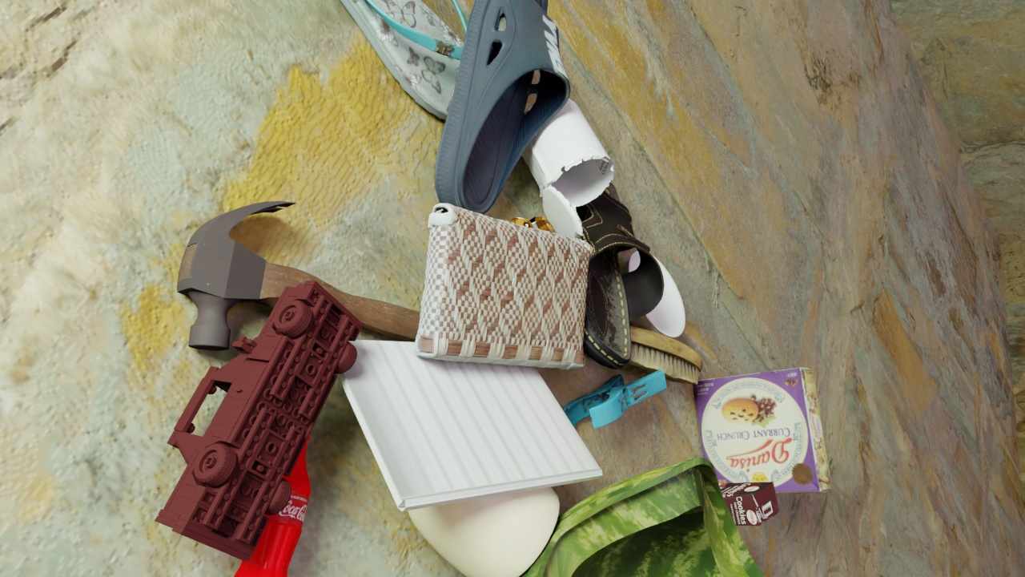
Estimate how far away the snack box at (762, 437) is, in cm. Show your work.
Edges: (700, 430), (822, 430)
True size across the line of sight ≈ 15.2 cm
Apparent size = 822 - 700 = 122 px
Focal length ≈ 730 px
Depth = focal length * true size / apparent size = 730 * 15.2 / 122 = 91.0 cm
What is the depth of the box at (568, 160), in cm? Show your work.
Edges: (569, 99), (577, 237)
True size across the line of sight ≈ 14.0 cm
Apparent size = sqrt((577 - 569)^2 + (237 - 99)^2) = 138 px
Depth = focal length * true size / apparent size = 730 * 14.0 / 138 = 74.1 cm
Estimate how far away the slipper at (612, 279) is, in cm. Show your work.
Edges: (611, 185), (620, 368)
True size across the line of sight ≈ 19.5 cm
Apparent size = sqrt((620 - 611)^2 + (368 - 185)^2) = 183 px
Depth = focal length * true size / apparent size = 730 * 19.5 / 183 = 77.8 cm
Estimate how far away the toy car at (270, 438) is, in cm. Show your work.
Edges: (318, 284), (194, 540)
True size across the line of sight ≈ 18.5 cm
Apparent size = sqrt((318 - 194)^2 + (540 - 284)^2) = 284 px
Depth = focal length * true size / apparent size = 730 * 18.5 / 284 = 47.6 cm
